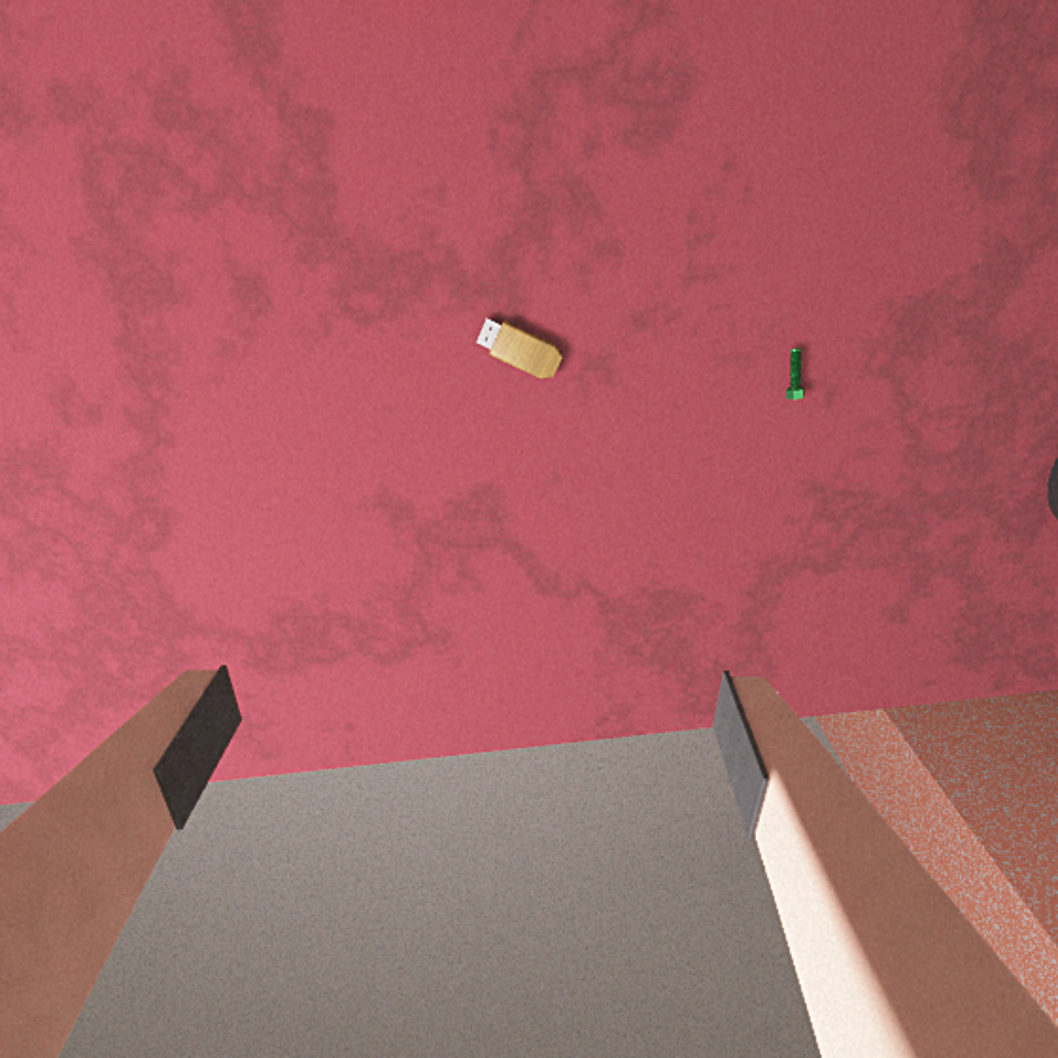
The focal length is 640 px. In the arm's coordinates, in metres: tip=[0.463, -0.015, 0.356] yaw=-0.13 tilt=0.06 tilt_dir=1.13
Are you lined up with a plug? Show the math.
Plug: pixel (520, 348)
Where the gripper would land: (510, 365)
Offset right in the image ≈ 0.006 m
Offset up in the image ≈ 0.011 m
Image right, in the arm's axes = (cos(yaw), sin(yaw)) = (cos(-0.13), sin(-0.13)) = (0.992, -0.130)
Image up, in the arm's axes = (-sin(yaw), cos(yaw)) = (0.130, 0.992)
Move = offset right × image right + offset up × image up = 0.006 × (0.992, -0.130) + 0.011 × (0.130, 0.992) = (0.007, 0.010) m
Target = tip + move = (0.463, -0.015) + (0.007, 0.010) = (0.470, -0.005) m
Length of the move = √(0.007² + 0.010²) = 0.012 m
Lined up (within 0.02 m)? 0.012 < 0.02, so yes
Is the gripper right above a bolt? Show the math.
Bolt: pixel (796, 376)
Where the gripper would land: (510, 365)
Offset right in the image ≈ 0.163 m
Offset up in the image ≈ -0.005 m
Image right, in the arm's axes = (cos(yaw), sin(yaw)) = (cos(-0.13), sin(-0.13)) = (0.992, -0.130)
Image up, in the arm's axes = (-sin(yaw), cos(yaw)) = (0.130, 0.992)
Move = offset right × image right + offset up × image up = 0.163 × (0.992, -0.130) + (-0.005) × (0.130, 0.992) = (0.161, -0.026) m
Target = tip + move = (0.463, -0.015) + (0.161, -0.026) = (0.624, -0.041) m
Length of the move = √(0.161² + (-0.026)²) = 0.163 m
Lined up (within 0.02 m)? 0.163 ≥ 0.02, so no
